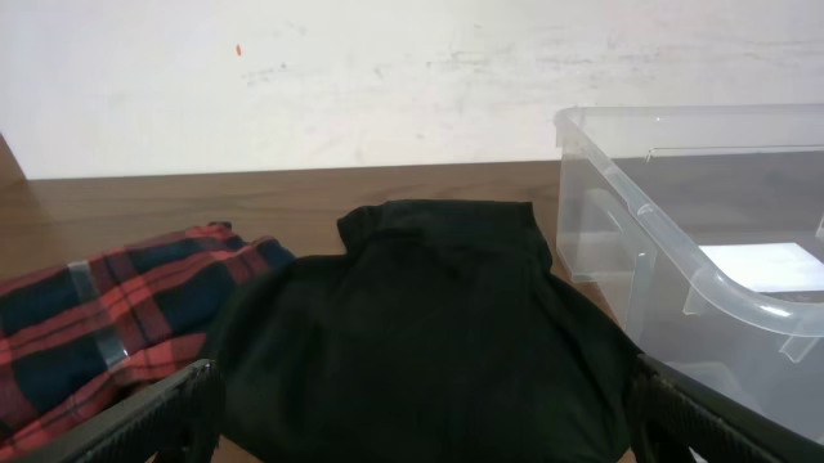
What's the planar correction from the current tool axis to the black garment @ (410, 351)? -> left by 0.1 inches, down by 4.5 inches
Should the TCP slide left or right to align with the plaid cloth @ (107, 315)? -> left
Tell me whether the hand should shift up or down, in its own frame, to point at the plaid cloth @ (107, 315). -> down
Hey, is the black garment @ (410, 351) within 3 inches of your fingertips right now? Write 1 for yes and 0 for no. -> 0
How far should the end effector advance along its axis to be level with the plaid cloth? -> 6.0 inches
